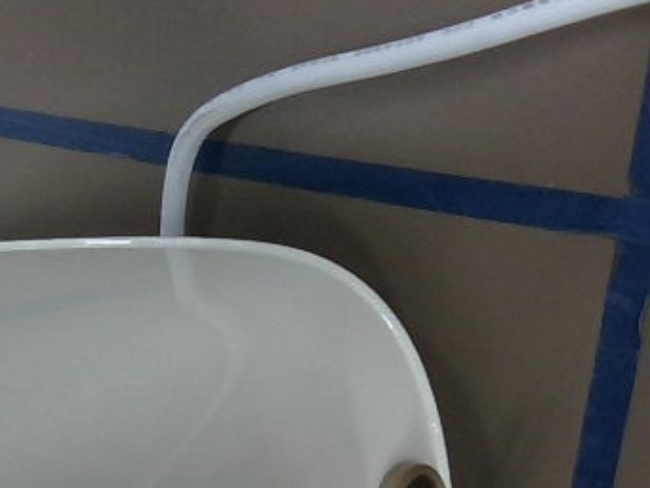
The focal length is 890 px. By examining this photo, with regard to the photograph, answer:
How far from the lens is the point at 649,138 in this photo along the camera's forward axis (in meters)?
0.20

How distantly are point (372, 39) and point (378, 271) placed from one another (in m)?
0.06

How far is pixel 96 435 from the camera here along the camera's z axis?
0.15 meters

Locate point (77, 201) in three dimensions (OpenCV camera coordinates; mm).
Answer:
(-80, -14, 289)

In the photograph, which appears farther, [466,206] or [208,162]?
[208,162]

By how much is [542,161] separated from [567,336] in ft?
0.14

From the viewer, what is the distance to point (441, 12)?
0.715ft

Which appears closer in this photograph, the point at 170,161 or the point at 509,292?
the point at 509,292

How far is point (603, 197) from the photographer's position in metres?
0.21

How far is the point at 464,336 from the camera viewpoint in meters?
0.23

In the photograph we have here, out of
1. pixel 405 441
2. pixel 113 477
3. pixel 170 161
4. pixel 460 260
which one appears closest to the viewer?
pixel 113 477

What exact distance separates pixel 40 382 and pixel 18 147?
156 millimetres

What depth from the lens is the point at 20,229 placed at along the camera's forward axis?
0.30 m

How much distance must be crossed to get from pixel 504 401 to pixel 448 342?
0.02m

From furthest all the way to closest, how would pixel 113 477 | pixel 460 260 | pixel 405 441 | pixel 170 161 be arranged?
pixel 170 161 → pixel 460 260 → pixel 405 441 → pixel 113 477

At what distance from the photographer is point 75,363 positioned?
168 millimetres

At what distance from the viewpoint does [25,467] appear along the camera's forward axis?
14.3 centimetres

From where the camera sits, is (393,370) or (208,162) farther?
(208,162)

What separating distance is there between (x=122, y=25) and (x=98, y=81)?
0.02 metres

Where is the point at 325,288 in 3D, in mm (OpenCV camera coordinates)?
(0, 11, 217)

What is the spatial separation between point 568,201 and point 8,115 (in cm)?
18.6

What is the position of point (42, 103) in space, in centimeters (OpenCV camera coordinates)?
(-9.0, -4.5, 28.8)

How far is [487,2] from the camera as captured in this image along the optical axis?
0.21 meters
